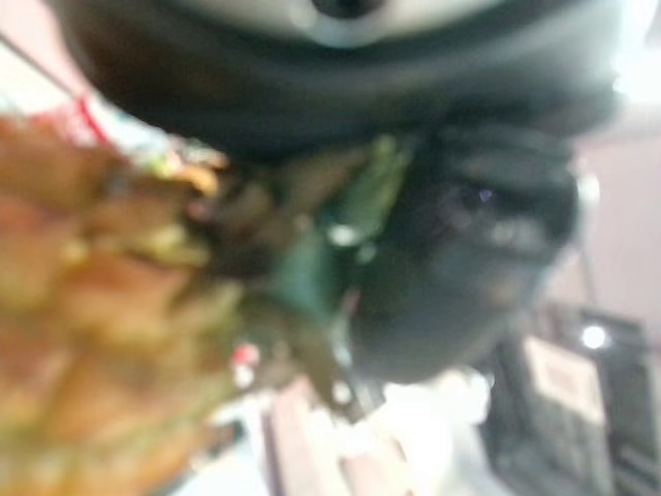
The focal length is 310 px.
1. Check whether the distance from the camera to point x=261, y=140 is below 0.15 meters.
Yes.
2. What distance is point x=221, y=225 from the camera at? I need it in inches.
Point x=221, y=225 has a depth from the camera of 3.4 inches.
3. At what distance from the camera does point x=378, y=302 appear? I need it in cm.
The depth of point x=378, y=302 is 9.8 centimeters.
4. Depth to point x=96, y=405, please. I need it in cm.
The estimated depth of point x=96, y=405 from the camera is 10.7 centimeters.
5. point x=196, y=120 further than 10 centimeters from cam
No.
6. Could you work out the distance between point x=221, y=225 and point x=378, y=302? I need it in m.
Measured in 3D, the distance from point x=221, y=225 to point x=378, y=302 is 0.051 meters.
